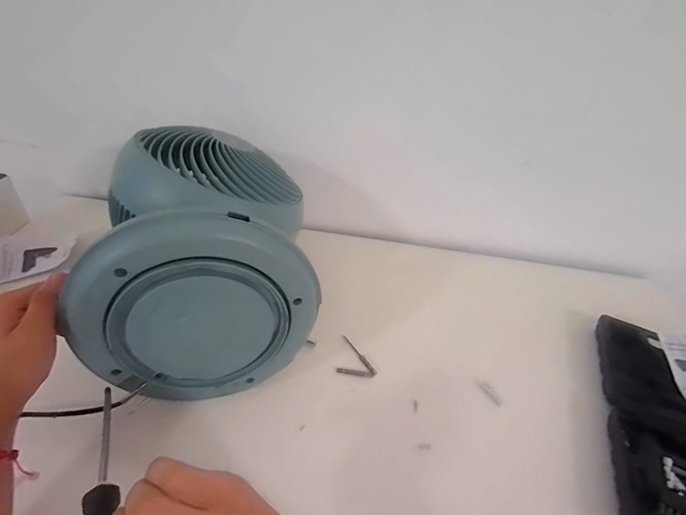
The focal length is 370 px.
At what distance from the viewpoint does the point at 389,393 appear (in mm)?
490

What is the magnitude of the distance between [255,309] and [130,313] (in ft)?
0.371

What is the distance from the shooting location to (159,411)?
0.440m

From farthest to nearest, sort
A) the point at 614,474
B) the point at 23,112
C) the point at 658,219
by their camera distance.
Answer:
the point at 23,112, the point at 658,219, the point at 614,474

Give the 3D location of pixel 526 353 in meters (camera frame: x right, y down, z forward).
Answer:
(0.272, 0.143, 0.555)

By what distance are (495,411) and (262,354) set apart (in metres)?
0.312

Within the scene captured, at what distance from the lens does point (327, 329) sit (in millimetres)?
548

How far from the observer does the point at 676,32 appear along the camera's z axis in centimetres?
72.4

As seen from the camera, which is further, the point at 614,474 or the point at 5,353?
the point at 614,474

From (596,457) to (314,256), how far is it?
472mm

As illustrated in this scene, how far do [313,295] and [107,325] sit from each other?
0.196 metres

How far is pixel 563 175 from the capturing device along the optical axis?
85.9cm

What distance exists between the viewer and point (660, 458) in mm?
441

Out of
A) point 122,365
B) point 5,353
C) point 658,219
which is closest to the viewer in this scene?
point 5,353

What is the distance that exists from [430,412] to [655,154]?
30.19 inches

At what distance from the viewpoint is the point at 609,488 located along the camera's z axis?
1.386ft

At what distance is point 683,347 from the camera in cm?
54.4

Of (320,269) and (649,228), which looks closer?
(320,269)

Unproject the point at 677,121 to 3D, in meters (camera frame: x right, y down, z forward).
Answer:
(0.682, -0.277, 0.762)

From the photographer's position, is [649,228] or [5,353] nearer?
[5,353]

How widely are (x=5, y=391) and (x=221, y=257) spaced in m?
0.208

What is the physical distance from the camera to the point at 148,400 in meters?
0.440

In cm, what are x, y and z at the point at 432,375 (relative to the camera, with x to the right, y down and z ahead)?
(12.2, 16.1, 51.1)
